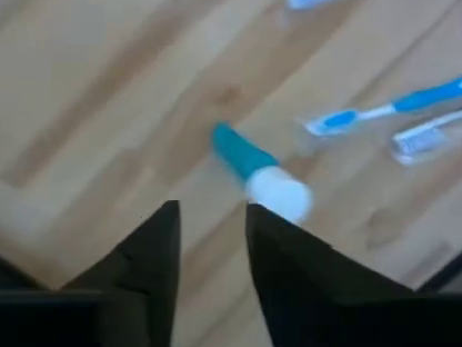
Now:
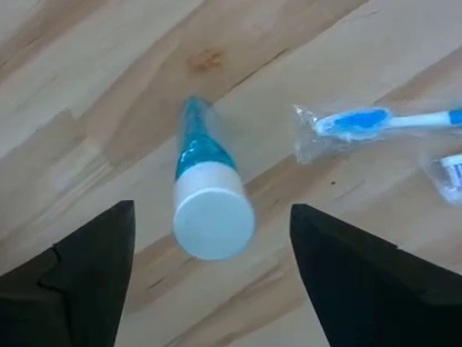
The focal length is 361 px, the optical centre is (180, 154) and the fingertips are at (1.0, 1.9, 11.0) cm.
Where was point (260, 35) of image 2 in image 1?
[262, 71]
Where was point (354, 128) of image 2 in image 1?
[336, 126]
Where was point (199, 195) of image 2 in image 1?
[274, 186]
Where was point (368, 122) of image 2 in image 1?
[344, 120]
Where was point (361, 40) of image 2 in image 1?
[329, 65]
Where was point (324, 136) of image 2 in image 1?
[318, 135]
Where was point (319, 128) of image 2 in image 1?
[312, 130]
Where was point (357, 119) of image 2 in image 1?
[337, 120]
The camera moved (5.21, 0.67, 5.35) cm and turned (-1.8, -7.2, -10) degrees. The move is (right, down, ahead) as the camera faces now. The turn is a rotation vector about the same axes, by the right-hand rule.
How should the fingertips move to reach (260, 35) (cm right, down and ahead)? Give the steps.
Match in image 1: (262, 71)
Lens distortion: small
Without the rotation = (262, 71) rotated by (1.8, 7.2, 10) degrees = (327, 76)
Parallax in x = 327 − 260 = 67 px
Pixels from centre = 327 − 180 = 147 px
Depth = (focal length × move right − pixels from centre × move ahead) / parallax = (361 × 5.21 − 147 × 5.35) / 67 = (1880.81 − 786.45) / 67 = 1094.36 / 67 = 16.3 cm
Right of the camera = (x − centre x) × depth / focal length = (260 − 180) × 16.3 / 361 = 3.6 cm
Down from the camera = (y − centre y) × depth / focal length = (35 − 154) × 16.3 / 361 = -5.4 cm
From the fingertips = (right, down, depth) − fingertips = (3.6, -5.4, 16.3) − (1.0, 1.9, 11.0) = (2.6, -7.3, 5.3) cm
Between the fingers? no
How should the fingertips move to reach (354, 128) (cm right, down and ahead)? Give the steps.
Match in image 1: (336, 126)
Lens distortion: small
Without the rotation = (336, 126) rotated by (1.8, 7.2, 10) degrees = (397, 146)
Parallax in x = 397 − 354 = 43 px
Pixels from centre = 397 − 180 = 217 px
Depth = (focal length × move right − pixels from centre × move ahead) / parallax = (361 × 5.21 − 217 × 5.35) / 43 = (1880.81 − 1160.95) / 43 = 719.86 / 43 = 16.7 cm
Right of the camera = (x − centre x) × depth / focal length = (354 − 180) × 16.7 / 361 = 8.0 cm
Down from the camera = (y − centre y) × depth / focal length = (128 − 154) × 16.7 / 361 = -1.2 cm
From the fingertips = (right, down, depth) − fingertips = (8.0, -1.2, 16.7) − (1.0, 1.9, 11.0) = (7.0, -3.1, 5.7) cm
Between the fingers? no
